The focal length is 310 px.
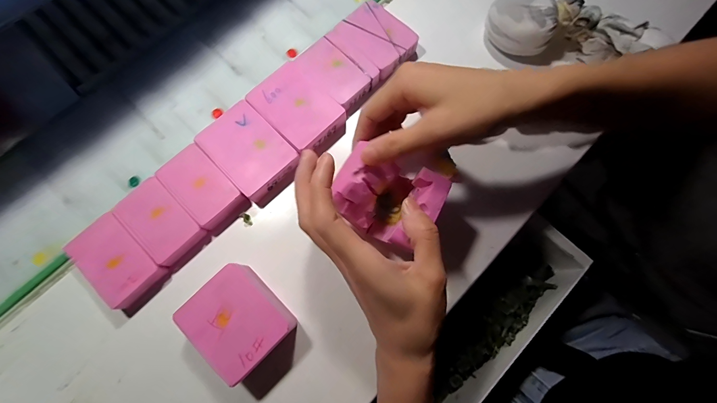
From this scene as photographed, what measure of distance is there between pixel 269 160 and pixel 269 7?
177 mm

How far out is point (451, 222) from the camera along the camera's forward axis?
10.85 inches

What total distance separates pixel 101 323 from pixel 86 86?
230 mm

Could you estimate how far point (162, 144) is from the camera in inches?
11.16

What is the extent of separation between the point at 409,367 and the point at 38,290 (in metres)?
0.313

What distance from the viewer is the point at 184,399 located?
0.781 feet

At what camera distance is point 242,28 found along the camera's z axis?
31.5 centimetres

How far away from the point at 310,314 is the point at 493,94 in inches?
8.43

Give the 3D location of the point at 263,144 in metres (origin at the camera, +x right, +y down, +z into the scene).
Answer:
(-0.084, -0.051, 0.271)

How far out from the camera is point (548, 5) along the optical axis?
0.278 m

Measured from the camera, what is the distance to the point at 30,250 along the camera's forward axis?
25.9 centimetres

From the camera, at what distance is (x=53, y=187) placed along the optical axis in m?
0.275

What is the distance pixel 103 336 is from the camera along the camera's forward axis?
0.247m

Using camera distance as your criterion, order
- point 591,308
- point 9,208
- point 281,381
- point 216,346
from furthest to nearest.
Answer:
point 591,308
point 9,208
point 281,381
point 216,346

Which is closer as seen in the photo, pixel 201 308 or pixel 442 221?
pixel 201 308

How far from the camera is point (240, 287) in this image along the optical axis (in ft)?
0.746

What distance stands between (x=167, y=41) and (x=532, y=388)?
20.75 inches

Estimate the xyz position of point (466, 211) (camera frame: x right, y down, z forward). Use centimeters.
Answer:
(9.8, 0.9, 27.8)

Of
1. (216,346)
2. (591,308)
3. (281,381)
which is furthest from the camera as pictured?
(591,308)

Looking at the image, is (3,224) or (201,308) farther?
(3,224)

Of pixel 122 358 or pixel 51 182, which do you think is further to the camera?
pixel 51 182

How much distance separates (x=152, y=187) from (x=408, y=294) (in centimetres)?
23.2

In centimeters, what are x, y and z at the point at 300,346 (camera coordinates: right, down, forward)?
(-4.7, 11.8, 24.9)
